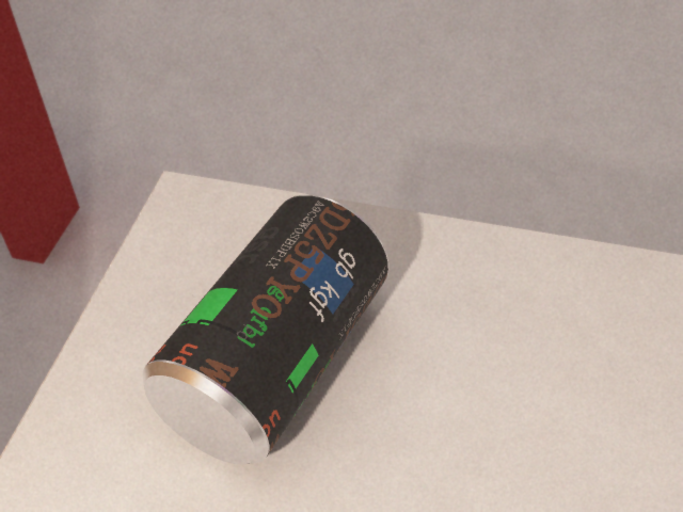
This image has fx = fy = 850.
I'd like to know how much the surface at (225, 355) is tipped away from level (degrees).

13 degrees

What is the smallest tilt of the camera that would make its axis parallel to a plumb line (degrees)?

42 degrees

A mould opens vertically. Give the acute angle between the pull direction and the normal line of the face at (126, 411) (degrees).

0 degrees

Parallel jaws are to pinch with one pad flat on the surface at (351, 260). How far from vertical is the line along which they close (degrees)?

47 degrees

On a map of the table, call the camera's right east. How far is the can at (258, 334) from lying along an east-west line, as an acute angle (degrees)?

61 degrees

